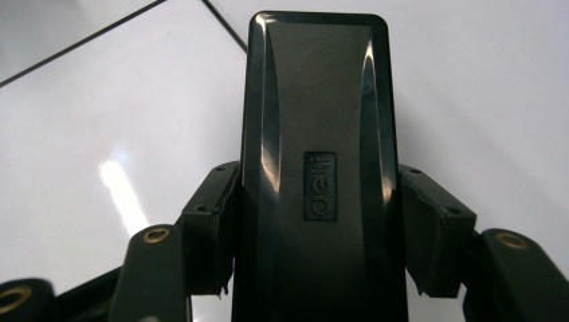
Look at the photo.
[request] Taking depth into account, what's the distance between the eraser at <316, 121> and the glossy board at <82, 128> (inches)? Format: JSON
[reply] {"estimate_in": 5.8}
[request] How far is point <444, 47> from point <148, 169> (inches)? Format: JSON
[reply] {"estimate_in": 7.3}
[request] How far is the eraser at <316, 121> from me, looking through this camera (inches)? Format: JSON
[reply] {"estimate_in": 3.2}
[request] What's the camera depth reading for point <302, 78> (inches)? Format: JSON
[reply] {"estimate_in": 3.3}
[request] Distance from camera: which is greater, the glossy board at <82, 128> or point <342, 270>? Format: JSON
[reply] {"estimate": "glossy board at <82, 128>"}
[request] Report the point-to-point distance between point <302, 78> and point <179, 79>. I need it in inches. Format: JSON
[reply] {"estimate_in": 4.4}
[request] What's the distance from my viewpoint to point <148, 169> (inches)? Format: JSON
[reply] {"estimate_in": 6.0}
